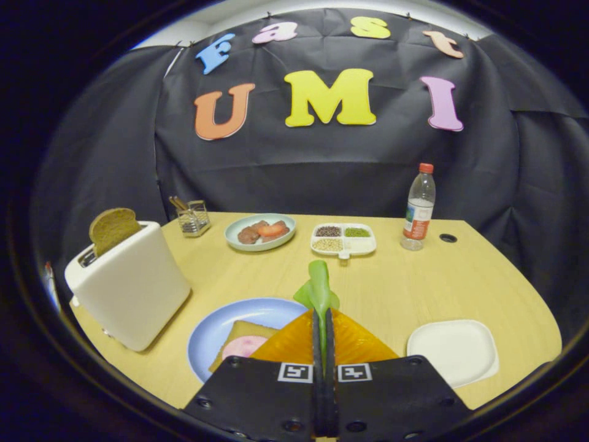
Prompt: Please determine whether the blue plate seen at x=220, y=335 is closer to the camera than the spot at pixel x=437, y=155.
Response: yes

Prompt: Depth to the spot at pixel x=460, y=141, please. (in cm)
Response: 52.3 cm

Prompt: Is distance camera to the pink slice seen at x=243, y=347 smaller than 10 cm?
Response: no

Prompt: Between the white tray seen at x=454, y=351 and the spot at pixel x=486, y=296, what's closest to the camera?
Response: the white tray seen at x=454, y=351

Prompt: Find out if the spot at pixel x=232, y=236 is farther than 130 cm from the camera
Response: no

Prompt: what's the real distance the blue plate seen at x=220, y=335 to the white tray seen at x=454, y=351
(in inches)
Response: 12.6 in

